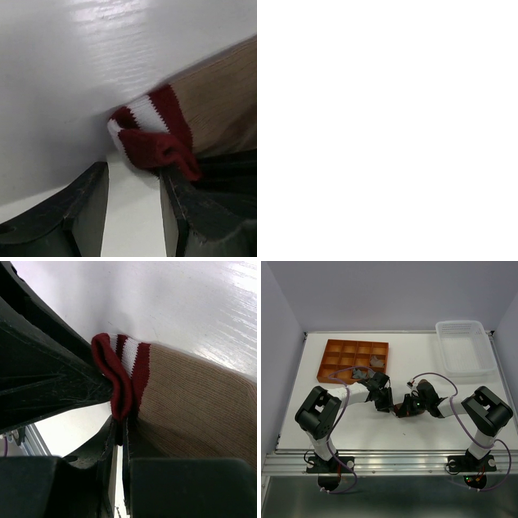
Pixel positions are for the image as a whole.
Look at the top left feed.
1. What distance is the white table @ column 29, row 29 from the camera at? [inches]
Approximately 4.0 inches.
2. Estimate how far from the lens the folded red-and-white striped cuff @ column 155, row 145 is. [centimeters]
Close to 13.2 centimeters.
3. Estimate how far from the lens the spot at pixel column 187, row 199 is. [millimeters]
104 millimeters.
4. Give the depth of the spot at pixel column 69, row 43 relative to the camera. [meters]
About 0.110 meters.
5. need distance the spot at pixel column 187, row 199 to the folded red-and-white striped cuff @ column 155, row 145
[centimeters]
3.3 centimeters
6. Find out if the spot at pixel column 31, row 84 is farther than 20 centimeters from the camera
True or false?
False
